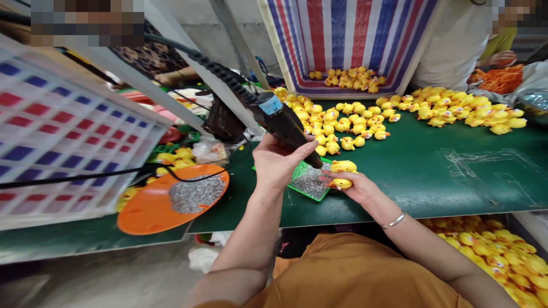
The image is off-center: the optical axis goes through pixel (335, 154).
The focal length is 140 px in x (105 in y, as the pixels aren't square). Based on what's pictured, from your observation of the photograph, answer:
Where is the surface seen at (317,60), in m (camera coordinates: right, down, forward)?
(-0.118, -0.838, 0.909)

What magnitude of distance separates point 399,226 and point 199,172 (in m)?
0.588

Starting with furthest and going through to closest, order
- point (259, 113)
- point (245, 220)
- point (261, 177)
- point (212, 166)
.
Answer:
1. point (212, 166)
2. point (245, 220)
3. point (261, 177)
4. point (259, 113)

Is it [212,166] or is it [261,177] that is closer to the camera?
[261,177]

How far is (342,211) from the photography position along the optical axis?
348mm

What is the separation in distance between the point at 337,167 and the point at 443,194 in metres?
0.329

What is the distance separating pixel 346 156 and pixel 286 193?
0.247 m

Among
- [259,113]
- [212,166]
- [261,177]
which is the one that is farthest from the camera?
[212,166]

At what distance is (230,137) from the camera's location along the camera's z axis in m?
0.466

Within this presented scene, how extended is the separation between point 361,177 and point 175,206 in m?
0.518

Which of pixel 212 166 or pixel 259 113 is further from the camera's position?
pixel 212 166

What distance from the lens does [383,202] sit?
0.265m

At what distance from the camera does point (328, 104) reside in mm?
790

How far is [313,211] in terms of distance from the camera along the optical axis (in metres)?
0.351

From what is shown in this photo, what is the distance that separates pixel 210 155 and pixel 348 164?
0.455m

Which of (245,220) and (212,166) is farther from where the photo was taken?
(212,166)

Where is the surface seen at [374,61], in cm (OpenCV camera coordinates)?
(26.7, -81.5, 90.0)

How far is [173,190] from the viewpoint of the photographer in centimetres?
39.5

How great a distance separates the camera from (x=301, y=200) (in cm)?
37.1

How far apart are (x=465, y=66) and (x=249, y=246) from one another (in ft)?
3.746

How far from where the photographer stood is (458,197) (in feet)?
1.229

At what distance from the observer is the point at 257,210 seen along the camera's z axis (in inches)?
7.93

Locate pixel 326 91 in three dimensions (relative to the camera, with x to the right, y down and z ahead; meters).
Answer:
(-0.049, -0.505, 0.818)
